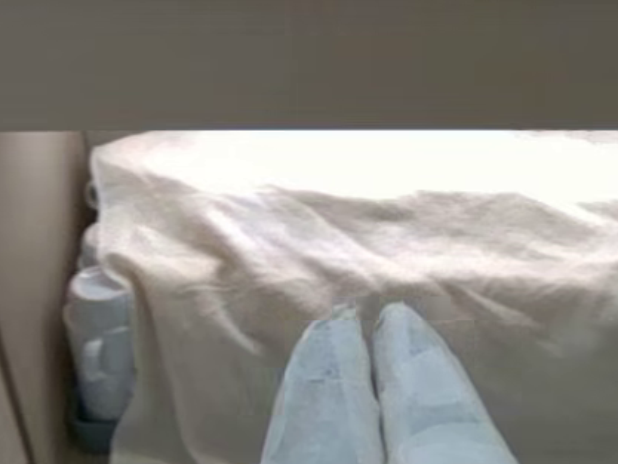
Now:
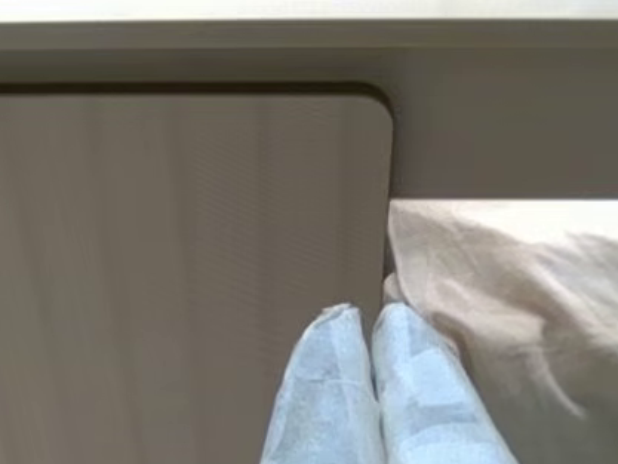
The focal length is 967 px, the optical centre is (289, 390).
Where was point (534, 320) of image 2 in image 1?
[211, 262]
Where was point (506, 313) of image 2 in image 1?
[187, 256]
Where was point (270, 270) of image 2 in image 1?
out of view
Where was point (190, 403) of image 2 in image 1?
out of view
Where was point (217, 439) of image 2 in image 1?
out of view
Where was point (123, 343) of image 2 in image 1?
out of view
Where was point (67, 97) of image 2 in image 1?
out of view
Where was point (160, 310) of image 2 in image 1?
out of view
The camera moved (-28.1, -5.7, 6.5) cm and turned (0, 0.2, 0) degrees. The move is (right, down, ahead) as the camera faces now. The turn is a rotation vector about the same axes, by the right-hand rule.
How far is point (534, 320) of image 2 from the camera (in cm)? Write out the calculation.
In image 1: (211, 262)
Lens distortion: small
With the camera's turn undone = (211, 262) rotated by (0, -0.2, 0) degrees = (208, 262)
Disparity in x = 208 - 534 = -326 px
Pixels from centre = 208 - 289 = -81 px
Depth = (focal length * move right - pixels from centre * move ahead) / disparity = (967 * (-28.1) - (-81) * 6.5) / (-326) = (-27172.7 - (-526.5)) / (-326) = -26646.2 / (-326) = 81.7 cm
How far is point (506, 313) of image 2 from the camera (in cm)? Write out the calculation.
In image 1: (187, 256)
Lens distortion: small
With the camera's turn undone = (187, 256) rotated by (0, -0.2, 0) degrees = (184, 256)
Disparity in x = 184 - 506 = -322 px
Pixels from centre = 184 - 289 = -105 px
Depth = (focal length * move right - pixels from centre * move ahead) / disparity = (967 * (-28.1) - (-105) * 6.5) / (-322) = (-27172.7 - (-682.5)) / (-322) = -26490.2 / (-322) = 82.3 cm
